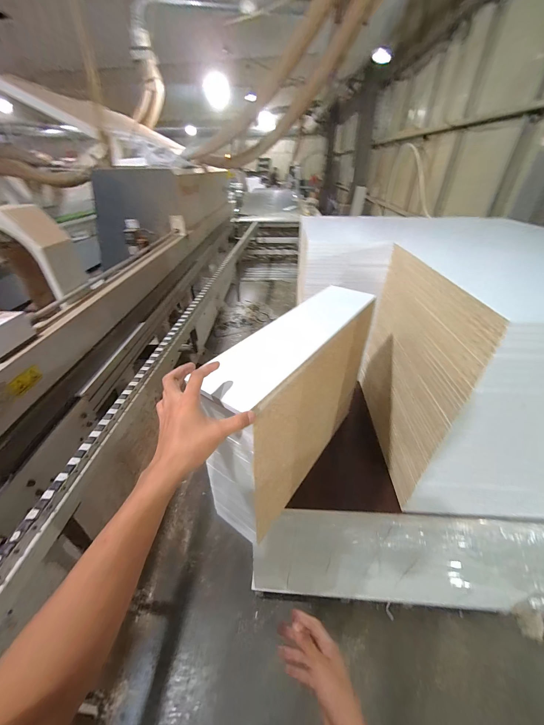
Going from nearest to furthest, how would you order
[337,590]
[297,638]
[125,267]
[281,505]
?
[297,638] → [281,505] → [337,590] → [125,267]

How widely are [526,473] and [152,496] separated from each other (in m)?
1.23

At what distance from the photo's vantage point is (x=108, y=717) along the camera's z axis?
957 mm

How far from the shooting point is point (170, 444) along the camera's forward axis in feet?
1.12

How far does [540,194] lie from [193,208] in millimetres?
2272

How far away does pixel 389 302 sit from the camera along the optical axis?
35.17 inches

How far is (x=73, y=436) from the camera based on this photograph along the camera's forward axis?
984 millimetres

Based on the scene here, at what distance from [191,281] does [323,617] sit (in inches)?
88.36

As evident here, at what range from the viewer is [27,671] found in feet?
0.76

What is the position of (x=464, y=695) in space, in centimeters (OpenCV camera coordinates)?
(66.9, 115.6, 95.3)

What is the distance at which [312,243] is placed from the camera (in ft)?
5.05

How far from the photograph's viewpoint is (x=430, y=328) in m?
0.65

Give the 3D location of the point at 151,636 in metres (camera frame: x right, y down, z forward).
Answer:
(-0.491, 1.115, 1.117)

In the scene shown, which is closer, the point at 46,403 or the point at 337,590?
the point at 46,403

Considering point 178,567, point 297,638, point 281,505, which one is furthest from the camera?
point 178,567

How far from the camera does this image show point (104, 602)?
0.907 ft

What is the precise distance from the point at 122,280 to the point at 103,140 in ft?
4.31

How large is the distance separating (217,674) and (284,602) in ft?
1.08

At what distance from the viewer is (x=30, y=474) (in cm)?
80.5

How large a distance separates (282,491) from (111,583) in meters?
0.46

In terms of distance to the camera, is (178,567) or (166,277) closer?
(178,567)

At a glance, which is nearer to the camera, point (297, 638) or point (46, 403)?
point (297, 638)

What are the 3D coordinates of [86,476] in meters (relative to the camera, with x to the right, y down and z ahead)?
(-0.543, 0.334, 0.807)
